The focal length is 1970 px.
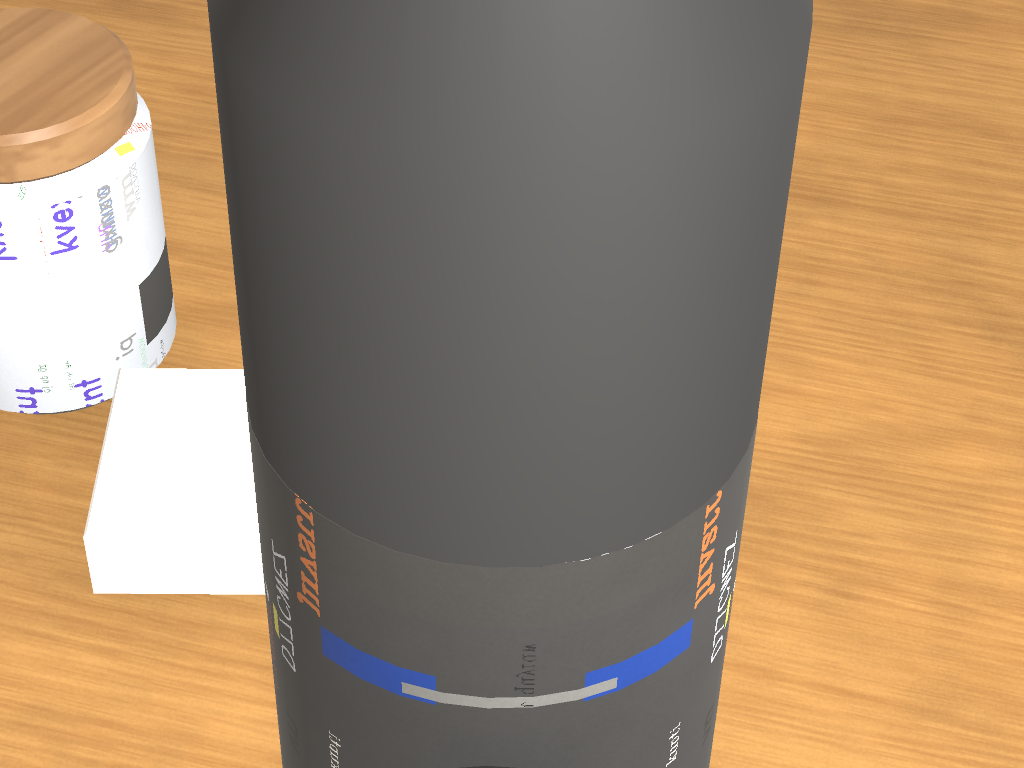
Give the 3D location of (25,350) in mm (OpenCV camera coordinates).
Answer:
(-132, -9, 532)

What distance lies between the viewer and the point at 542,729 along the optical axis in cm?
33.4

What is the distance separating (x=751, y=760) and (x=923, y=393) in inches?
5.72

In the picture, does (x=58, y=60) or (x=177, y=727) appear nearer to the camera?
(x=177, y=727)

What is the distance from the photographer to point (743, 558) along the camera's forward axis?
52.0 cm

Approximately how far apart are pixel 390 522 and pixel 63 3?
0.466 metres

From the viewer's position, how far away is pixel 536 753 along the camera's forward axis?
1.111 feet

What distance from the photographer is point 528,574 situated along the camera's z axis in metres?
0.308

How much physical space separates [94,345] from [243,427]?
0.051 metres

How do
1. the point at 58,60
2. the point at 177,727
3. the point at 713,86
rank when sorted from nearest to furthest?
the point at 713,86 < the point at 177,727 < the point at 58,60

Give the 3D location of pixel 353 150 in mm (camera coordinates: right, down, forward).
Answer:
(-21, -31, 260)

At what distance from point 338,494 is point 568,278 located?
6.1cm

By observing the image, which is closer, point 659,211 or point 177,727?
point 659,211

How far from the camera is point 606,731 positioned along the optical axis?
340 millimetres

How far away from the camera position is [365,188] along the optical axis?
263mm

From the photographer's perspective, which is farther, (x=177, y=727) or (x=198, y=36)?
(x=198, y=36)

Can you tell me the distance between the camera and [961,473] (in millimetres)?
545

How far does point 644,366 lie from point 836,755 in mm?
217

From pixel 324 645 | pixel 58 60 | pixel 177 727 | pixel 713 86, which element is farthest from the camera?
pixel 58 60

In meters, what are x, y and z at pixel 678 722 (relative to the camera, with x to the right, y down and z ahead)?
(0.030, 0.061, 0.355)

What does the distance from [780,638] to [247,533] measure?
0.137m

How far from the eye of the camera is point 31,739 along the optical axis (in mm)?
472

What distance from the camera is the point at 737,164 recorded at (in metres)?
0.271
